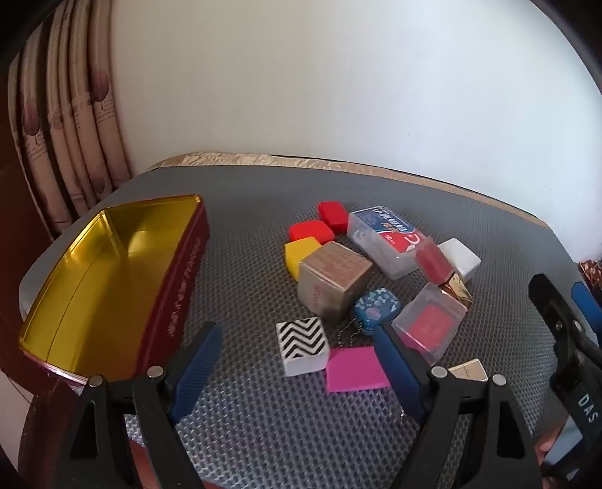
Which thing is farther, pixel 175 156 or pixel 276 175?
pixel 175 156

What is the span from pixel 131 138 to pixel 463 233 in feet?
3.317

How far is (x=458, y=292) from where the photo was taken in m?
0.164

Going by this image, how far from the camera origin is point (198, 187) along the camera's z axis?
0.429m

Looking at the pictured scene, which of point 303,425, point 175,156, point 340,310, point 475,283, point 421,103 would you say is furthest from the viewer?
point 175,156

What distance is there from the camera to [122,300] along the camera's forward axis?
0.206m

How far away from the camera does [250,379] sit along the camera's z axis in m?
0.154

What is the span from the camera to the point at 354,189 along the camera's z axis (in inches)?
15.60

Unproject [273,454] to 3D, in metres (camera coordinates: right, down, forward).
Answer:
(-0.016, 0.130, 0.110)

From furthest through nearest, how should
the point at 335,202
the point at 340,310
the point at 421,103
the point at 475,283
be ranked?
the point at 421,103 → the point at 335,202 → the point at 475,283 → the point at 340,310

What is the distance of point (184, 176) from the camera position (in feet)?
1.615

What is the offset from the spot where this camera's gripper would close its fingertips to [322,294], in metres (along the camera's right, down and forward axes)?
(0.021, -0.006, 0.053)

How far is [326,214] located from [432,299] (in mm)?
181

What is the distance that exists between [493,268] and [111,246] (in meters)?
0.553

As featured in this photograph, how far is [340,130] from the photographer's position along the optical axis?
0.491 meters

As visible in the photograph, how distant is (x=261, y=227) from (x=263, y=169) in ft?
0.769

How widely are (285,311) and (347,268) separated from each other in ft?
0.222

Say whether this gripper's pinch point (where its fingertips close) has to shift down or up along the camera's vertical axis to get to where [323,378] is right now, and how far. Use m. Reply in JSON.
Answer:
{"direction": "down", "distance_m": 0.055}

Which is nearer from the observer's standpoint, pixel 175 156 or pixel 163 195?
pixel 163 195

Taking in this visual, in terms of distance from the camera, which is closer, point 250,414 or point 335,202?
point 250,414

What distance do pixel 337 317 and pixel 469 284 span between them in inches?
6.90

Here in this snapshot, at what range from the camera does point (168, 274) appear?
0.170m

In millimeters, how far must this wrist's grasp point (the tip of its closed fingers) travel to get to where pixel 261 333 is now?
69

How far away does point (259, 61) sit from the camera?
0.409m

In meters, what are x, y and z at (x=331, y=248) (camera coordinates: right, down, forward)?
(0.030, -0.009, 0.199)

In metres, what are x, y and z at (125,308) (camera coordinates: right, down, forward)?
(-0.192, 0.056, 0.199)

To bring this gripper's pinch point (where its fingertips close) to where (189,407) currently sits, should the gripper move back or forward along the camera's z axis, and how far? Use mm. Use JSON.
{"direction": "back", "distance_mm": 67}
